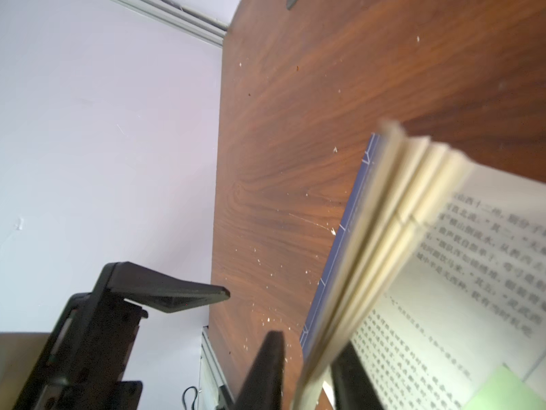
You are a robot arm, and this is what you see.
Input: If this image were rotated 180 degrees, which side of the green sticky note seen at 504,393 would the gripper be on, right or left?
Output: Right
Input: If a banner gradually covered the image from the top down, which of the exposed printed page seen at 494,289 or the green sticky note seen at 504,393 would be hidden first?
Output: The exposed printed page
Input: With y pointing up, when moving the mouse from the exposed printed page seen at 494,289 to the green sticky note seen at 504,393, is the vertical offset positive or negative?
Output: Negative
